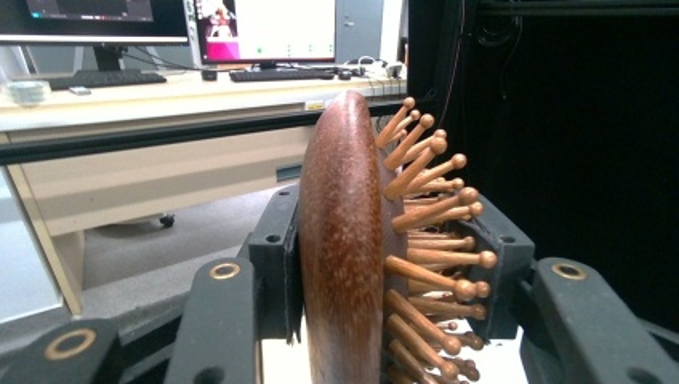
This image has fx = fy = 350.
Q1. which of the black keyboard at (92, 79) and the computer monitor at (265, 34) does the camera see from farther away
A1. I think the computer monitor.

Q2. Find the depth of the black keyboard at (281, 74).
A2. That's 1457 millimeters.

